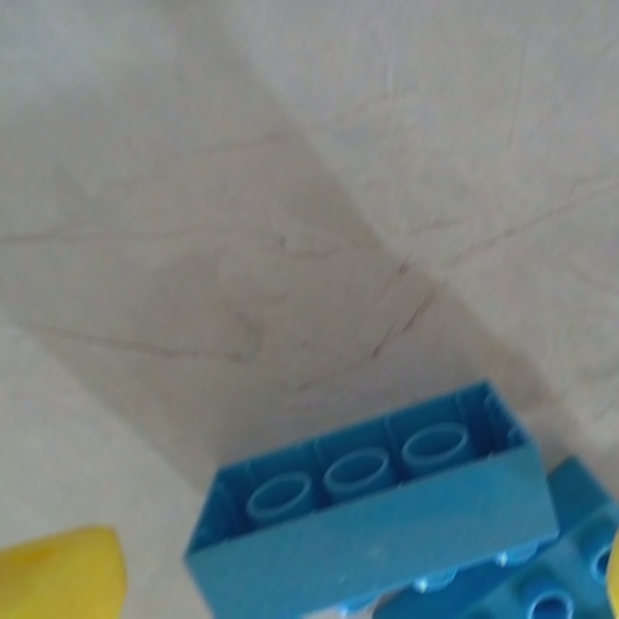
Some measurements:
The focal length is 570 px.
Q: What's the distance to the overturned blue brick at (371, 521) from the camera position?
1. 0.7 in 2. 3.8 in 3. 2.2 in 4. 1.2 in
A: 2
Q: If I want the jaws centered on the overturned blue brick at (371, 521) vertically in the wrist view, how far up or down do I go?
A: 0.1 in up.
